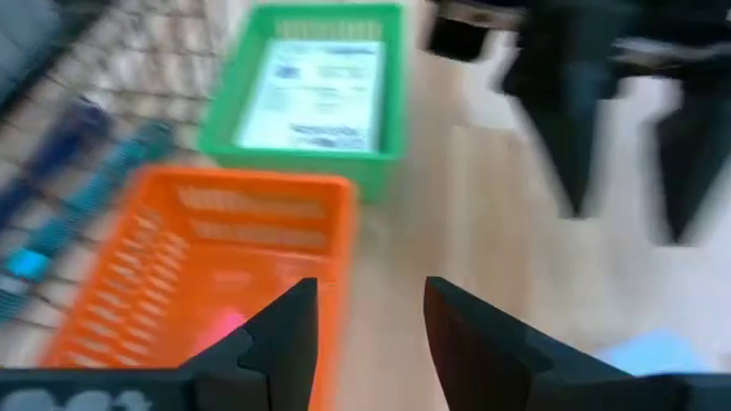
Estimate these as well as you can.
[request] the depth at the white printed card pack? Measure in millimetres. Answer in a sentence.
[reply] The depth at the white printed card pack is 267 millimetres.
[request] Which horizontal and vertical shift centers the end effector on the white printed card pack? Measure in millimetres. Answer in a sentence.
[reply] Relative to where the gripper currently aims, the white printed card pack lies 30 millimetres left and 49 millimetres up.
